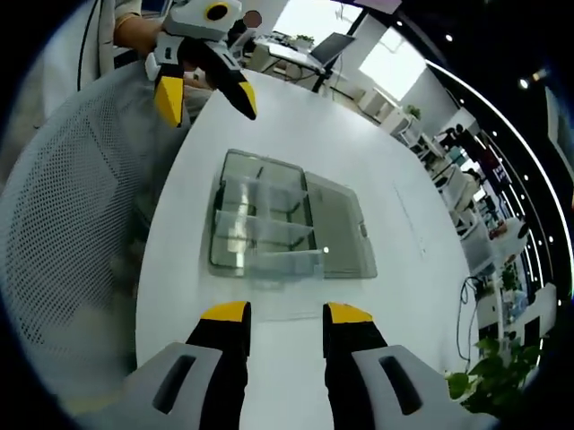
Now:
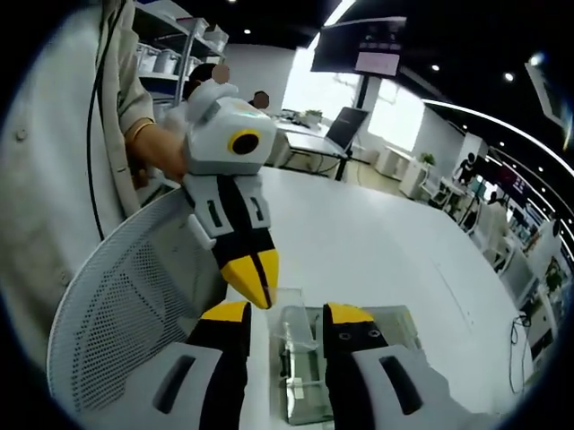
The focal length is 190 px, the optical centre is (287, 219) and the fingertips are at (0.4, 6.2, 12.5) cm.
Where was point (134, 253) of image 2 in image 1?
[99, 102]
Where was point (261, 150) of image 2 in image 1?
[228, 19]
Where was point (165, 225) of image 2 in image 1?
[128, 84]
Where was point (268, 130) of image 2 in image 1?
[235, 6]
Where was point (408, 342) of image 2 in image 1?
[353, 226]
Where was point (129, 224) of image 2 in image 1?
[100, 80]
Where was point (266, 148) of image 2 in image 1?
[232, 19]
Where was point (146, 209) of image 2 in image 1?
[117, 70]
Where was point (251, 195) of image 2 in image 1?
[223, 53]
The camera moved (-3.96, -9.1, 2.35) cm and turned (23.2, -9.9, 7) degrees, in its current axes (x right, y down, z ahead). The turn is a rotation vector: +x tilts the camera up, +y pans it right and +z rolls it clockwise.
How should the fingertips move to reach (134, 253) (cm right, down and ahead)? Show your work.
Same point in image 1: (99, 102)
Lens distortion: too large to triangulate
Estimated depth ≈ 15.5 cm
Right of the camera ≈ -16.7 cm
Down from the camera ≈ 3.7 cm
Offset = (right, down, depth) - fingertips = (-16.7, 3.7, 15.5) - (0.4, 6.2, 12.5) = (-17.1, -2.5, 3.0) cm
If I closed now, would that point be between the fingertips? no
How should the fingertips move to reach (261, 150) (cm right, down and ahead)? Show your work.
Same point in image 1: (228, 19)
Lens distortion: too large to triangulate
Estimated depth ≈ 15.8 cm
Right of the camera ≈ -2.3 cm
Down from the camera ≈ -6.1 cm
Offset = (right, down, depth) - fingertips = (-2.3, -6.1, 15.8) - (0.4, 6.2, 12.5) = (-2.7, -12.3, 3.3) cm
If I closed now, would that point be between the fingertips? no
